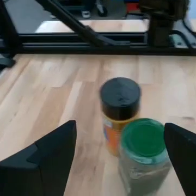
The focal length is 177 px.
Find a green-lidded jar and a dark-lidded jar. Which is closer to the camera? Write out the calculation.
Green-lidded jar: pixel (145, 147), depth ≈ 14.5 cm
Dark-lidded jar: pixel (120, 109), depth ≈ 17.6 cm
Depths: 14.5 < 17.6
Closer to the camera: green-lidded jar
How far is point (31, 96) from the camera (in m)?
0.35
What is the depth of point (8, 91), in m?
0.37
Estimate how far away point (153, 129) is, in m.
0.15
